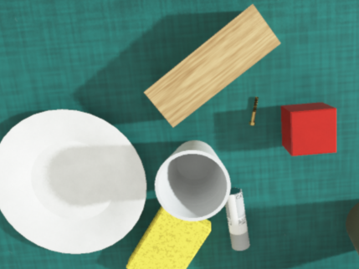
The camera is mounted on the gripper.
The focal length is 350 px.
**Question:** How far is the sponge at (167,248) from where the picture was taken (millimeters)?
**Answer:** 395 mm

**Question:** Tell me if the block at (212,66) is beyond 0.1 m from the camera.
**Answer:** yep

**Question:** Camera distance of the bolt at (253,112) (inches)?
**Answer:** 14.7 in

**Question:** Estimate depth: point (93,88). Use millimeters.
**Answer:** 384 mm

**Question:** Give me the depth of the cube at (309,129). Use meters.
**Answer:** 0.332 m

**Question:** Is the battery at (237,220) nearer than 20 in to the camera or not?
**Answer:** yep

